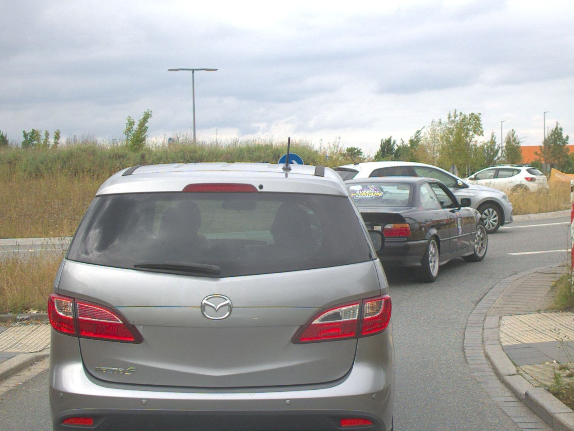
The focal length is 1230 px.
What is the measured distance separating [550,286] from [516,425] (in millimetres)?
7780

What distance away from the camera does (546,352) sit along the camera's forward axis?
1017 cm

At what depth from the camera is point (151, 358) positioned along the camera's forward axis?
5.65 meters

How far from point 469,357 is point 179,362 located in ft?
16.8

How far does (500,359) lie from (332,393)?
4685 millimetres

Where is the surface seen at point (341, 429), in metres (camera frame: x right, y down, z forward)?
(0.25, 0.97, 5.64)

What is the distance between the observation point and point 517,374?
922cm

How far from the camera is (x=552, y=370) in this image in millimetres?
9378

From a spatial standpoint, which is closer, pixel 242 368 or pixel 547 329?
pixel 242 368

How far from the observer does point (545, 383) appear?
8857 millimetres

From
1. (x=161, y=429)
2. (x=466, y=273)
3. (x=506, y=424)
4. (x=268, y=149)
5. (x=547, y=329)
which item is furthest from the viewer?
(x=268, y=149)

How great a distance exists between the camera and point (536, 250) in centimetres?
2005

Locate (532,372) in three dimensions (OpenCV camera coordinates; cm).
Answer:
(184, 117, 924)

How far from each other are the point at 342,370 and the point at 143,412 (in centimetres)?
93

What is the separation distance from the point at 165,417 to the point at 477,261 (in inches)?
508

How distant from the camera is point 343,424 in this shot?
562cm

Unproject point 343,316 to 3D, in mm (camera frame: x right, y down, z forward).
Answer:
(259, 457, 5606)

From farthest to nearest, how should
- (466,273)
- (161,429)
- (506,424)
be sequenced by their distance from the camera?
(466,273) > (506,424) > (161,429)

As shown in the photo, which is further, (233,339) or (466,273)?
(466,273)

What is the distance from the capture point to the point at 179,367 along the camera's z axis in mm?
5750

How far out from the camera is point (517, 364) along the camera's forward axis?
31.6 ft

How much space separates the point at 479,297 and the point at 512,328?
8.29 feet

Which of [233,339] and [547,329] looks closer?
[233,339]
